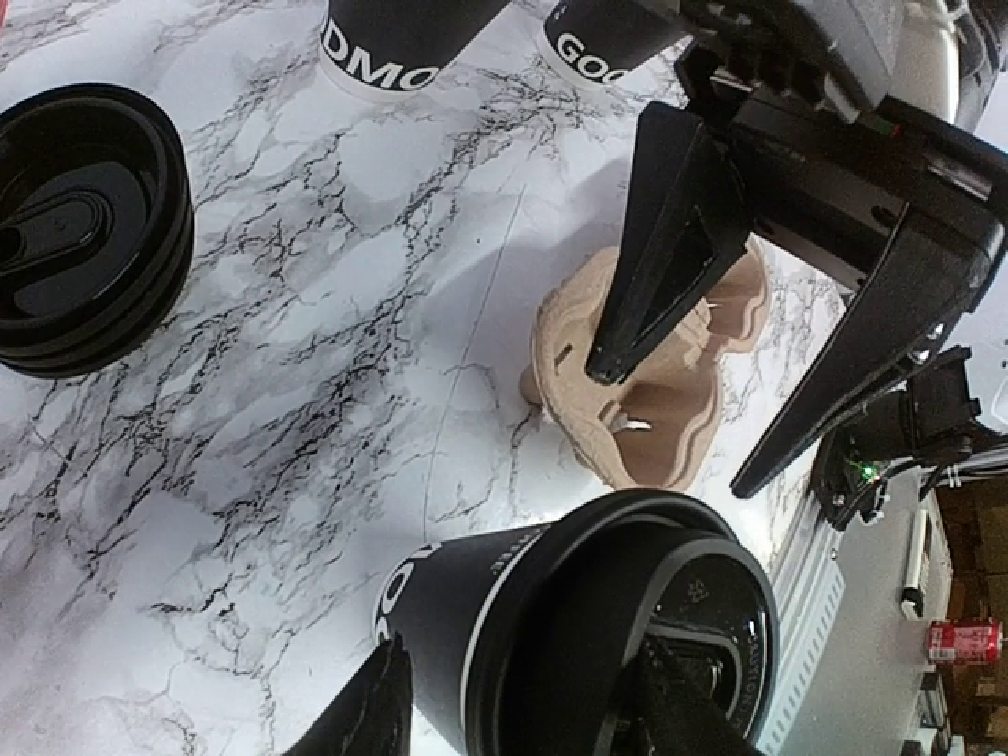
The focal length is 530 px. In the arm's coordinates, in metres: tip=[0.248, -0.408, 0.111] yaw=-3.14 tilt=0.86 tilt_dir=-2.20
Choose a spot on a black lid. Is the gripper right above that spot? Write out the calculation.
Black lid: pixel (96, 205)
Going straight down, the gripper lands at: (518, 665)
Error right in the picture ≈ -0.106 m
Error up in the picture ≈ 0.117 m
Picture right, in the arm's axes = (cos(yaw), sin(yaw)) = (cos(-3.14), sin(-3.14)) = (-1.000, -0.002)
Picture up, in the arm's axes = (-sin(yaw), cos(yaw)) = (0.002, -1.000)
Move = error right × picture right + error up × picture up = -0.106 × (-1.000, -0.002) + 0.117 × (0.002, -1.000) = (0.106, -0.117) m
Target = tip + move = (0.248, -0.408) + (0.106, -0.117) = (0.354, -0.525) m
Length of the move = √(0.106² + (-0.117)²) = 0.158 m
Lined up (within 0.02 m)? 0.158 ≥ 0.02, so no
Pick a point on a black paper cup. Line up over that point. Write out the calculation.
Black paper cup: pixel (592, 40)
Going straight down, the gripper lands at: (518, 665)
Error right in the picture ≈ 0.109 m
Error up in the picture ≈ 0.302 m
Picture right, in the arm's axes = (cos(yaw), sin(yaw)) = (cos(-3.14), sin(-3.14)) = (-1.000, -0.002)
Picture up, in the arm's axes = (-sin(yaw), cos(yaw)) = (0.002, -1.000)
Move = error right × picture right + error up × picture up = 0.109 × (-1.000, -0.002) + 0.302 × (0.002, -1.000) = (-0.108, -0.302) m
Target = tip + move = (0.248, -0.408) + (-0.108, -0.302) = (0.140, -0.710) m
Length of the move = √((-0.108)² + (-0.302)²) = 0.321 m
Lined up already (within 0.02 m)? 0.321 ≥ 0.02, so no
